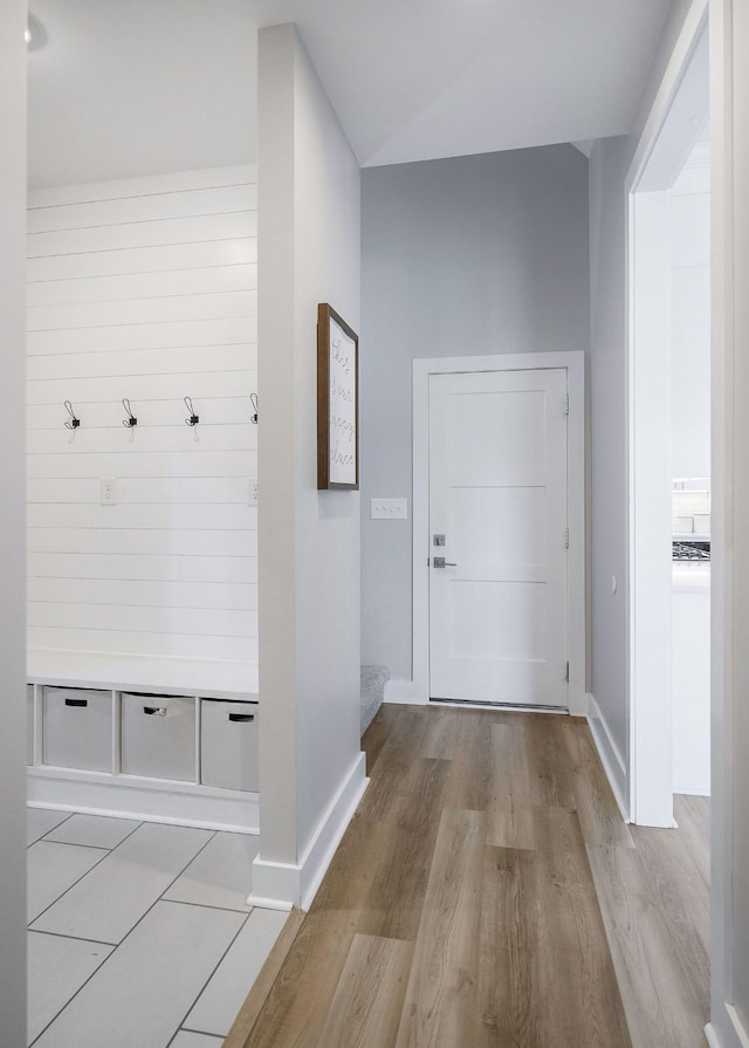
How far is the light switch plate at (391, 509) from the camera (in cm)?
377.5
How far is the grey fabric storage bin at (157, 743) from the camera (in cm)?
239.0
